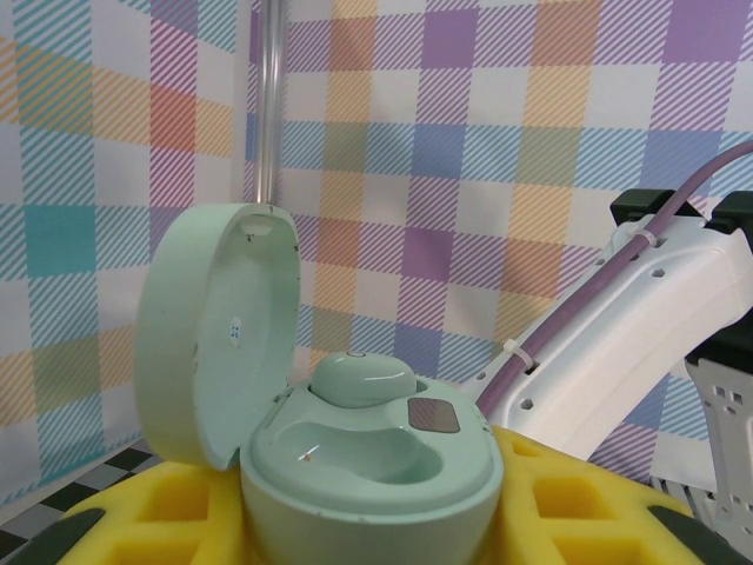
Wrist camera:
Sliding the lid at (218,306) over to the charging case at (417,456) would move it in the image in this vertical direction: down.
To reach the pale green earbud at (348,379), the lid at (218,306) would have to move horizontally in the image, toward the right.
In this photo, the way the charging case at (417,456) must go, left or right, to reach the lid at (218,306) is left.
